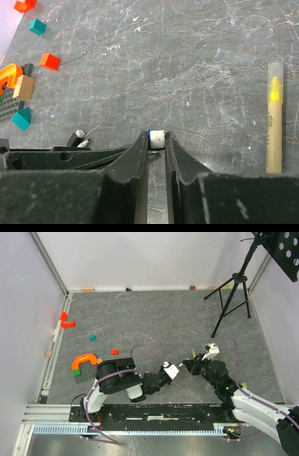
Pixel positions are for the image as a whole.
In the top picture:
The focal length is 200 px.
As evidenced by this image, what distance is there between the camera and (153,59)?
27.8 cm

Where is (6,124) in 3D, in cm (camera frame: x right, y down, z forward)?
(-32.9, 3.0, 47.7)

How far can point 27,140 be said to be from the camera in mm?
404

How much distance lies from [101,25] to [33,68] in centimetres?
21.7

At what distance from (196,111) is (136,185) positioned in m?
0.170

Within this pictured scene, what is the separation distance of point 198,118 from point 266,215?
0.190m

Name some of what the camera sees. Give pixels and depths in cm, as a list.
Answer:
- table (196, 56): 24.0 cm
- yellow-olive pen (275, 119): 16.5 cm

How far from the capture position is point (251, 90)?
0.632ft

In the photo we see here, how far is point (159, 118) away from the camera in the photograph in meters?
0.244

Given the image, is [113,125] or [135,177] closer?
[135,177]

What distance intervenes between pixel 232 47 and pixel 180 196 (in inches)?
8.19

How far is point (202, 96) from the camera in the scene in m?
0.220

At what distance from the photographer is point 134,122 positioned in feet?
0.866

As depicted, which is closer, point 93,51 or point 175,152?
point 175,152

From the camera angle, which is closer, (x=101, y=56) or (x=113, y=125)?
(x=113, y=125)

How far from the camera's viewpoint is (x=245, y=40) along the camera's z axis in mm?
211

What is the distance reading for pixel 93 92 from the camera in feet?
1.086

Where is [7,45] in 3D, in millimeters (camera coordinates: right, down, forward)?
(-468, -222, 688)
